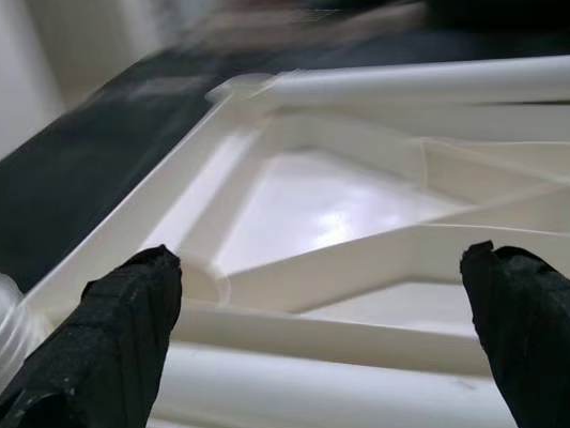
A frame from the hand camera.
the spot at pixel (322, 301) camera depth:
8.3 inches
the spot at pixel (290, 102) camera depth:
13.1 inches
the spot at pixel (299, 369) camera depth:
6.2 inches
the spot at pixel (191, 168) camera depth:
12.1 inches
the spot at pixel (92, 383) camera depth:
2.5 inches
